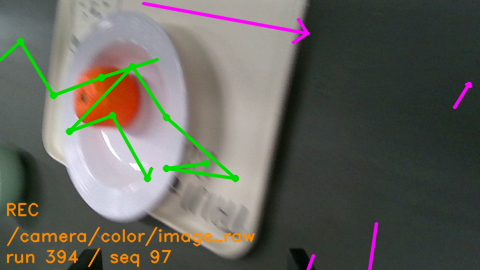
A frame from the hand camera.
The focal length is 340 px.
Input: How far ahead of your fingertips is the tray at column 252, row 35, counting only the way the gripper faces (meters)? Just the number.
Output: 0.148
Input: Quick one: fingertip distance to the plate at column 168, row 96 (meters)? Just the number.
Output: 0.194
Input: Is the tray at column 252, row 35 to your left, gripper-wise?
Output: no
